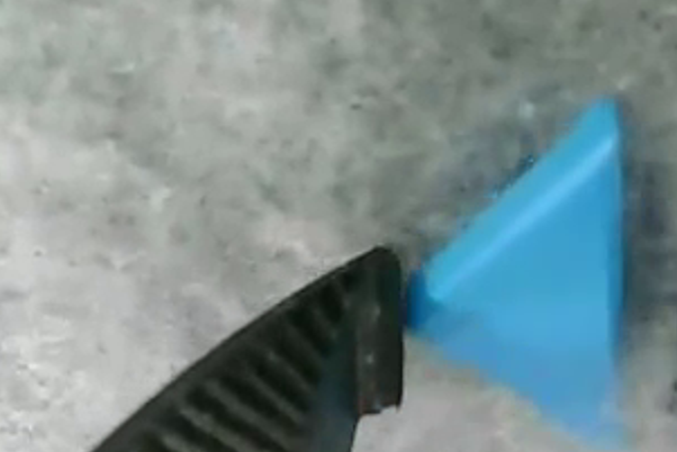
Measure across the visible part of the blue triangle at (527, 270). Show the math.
Real size ≈ 2.2 cm
Edge pixels: (422, 267), (627, 273)
Size in the image = √((627 − 422)² + (273 − 267)²) = 205 px
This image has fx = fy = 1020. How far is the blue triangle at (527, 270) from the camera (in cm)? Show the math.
Depth = focal length × real size / size in the image = 1020 × 2.2 / 205 = 10.9 cm
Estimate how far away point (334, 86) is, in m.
0.105
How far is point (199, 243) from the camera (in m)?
0.121
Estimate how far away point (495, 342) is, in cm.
11.0
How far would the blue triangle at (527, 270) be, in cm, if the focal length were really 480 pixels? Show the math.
Depth = focal length × real size / size in the image = 480 × 2.2 / 205 = 5.2 cm
